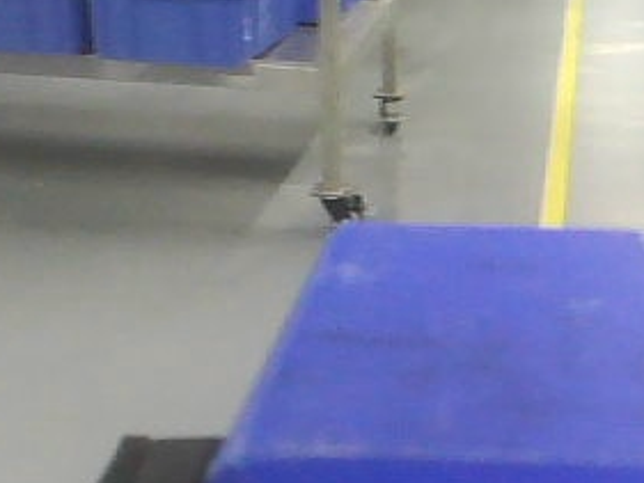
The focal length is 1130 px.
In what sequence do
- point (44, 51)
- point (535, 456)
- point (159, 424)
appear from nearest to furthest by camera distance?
point (535, 456), point (159, 424), point (44, 51)

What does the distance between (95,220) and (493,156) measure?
103.4cm

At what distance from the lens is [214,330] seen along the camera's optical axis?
2218mm

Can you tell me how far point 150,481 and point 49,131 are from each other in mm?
3305

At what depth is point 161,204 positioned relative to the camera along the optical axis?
9.191 ft

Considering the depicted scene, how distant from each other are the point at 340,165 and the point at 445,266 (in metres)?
2.467

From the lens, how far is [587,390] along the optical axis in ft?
0.289

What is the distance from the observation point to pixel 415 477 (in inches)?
3.11

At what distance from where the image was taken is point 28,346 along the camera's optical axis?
220.8 centimetres

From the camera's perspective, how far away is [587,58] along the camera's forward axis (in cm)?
387.1

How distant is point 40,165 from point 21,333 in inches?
35.66

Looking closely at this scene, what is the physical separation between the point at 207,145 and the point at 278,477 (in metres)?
3.121

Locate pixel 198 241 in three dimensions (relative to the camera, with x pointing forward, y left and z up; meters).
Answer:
(2.603, 0.273, 0.002)

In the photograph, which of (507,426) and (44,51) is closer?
(507,426)

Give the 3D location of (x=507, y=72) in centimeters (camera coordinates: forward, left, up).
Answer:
(371.2, -61.2, 56.6)

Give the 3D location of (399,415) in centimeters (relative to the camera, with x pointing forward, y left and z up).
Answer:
(8.6, -0.6, -1.3)

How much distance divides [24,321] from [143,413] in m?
0.438

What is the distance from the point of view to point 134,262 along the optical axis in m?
2.518

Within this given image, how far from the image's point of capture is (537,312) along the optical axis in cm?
10.2

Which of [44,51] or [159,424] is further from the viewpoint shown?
[44,51]

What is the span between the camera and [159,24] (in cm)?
246.6

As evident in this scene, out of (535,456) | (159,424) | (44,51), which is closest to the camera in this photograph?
(535,456)
